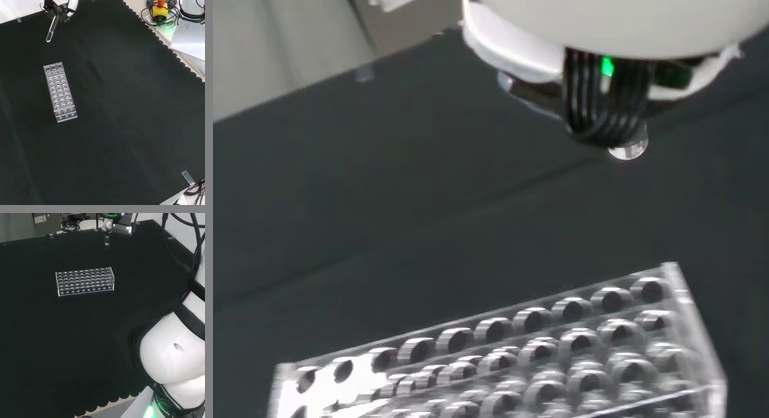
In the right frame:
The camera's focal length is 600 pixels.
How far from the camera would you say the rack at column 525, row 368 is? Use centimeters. 41.0
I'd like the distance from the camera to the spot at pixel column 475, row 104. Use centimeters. 65.9
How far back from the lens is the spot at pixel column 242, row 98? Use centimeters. 134.8
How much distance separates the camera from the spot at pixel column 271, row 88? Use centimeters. 134.4
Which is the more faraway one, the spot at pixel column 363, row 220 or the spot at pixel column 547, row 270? spot at pixel column 363, row 220
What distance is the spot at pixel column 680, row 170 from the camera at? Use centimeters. 51.6
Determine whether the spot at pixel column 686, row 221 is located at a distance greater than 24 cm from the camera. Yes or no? Yes.
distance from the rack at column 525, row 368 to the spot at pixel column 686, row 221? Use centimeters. 17.6
